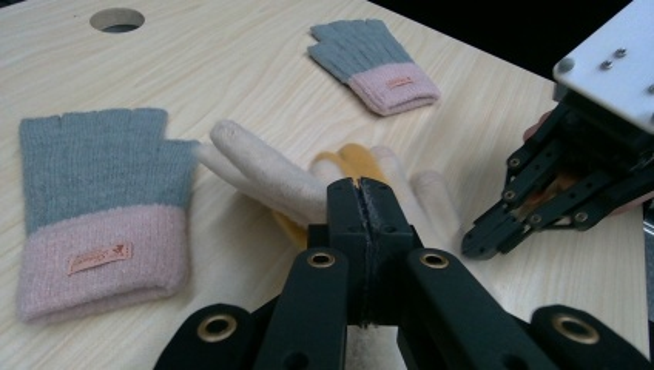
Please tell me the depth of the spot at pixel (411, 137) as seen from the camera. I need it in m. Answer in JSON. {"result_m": 0.301}
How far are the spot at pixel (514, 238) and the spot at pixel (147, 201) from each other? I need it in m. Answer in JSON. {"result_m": 0.232}
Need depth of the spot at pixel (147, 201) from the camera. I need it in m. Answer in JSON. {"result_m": 0.204}
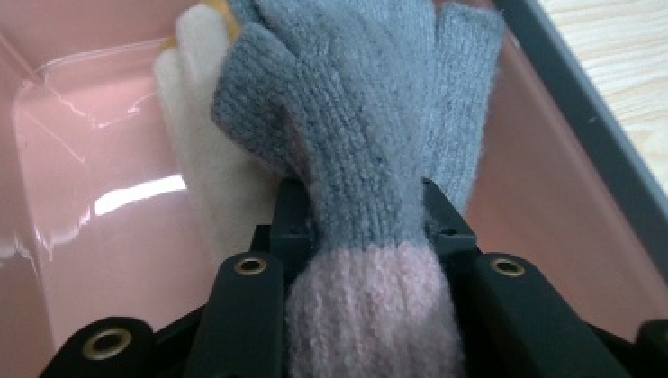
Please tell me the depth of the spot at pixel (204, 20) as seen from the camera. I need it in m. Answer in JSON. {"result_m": 0.173}
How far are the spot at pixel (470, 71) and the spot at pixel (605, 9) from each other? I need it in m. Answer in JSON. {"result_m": 0.220}
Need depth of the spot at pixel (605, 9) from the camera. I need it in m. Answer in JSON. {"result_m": 0.276}
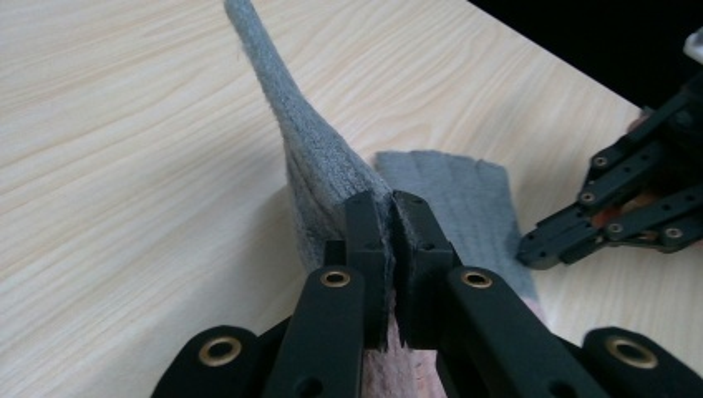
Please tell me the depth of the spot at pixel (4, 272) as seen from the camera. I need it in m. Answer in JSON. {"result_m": 0.149}
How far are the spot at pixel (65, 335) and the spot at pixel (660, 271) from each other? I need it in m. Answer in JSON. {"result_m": 0.343}
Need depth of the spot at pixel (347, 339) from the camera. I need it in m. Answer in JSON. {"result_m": 0.056}
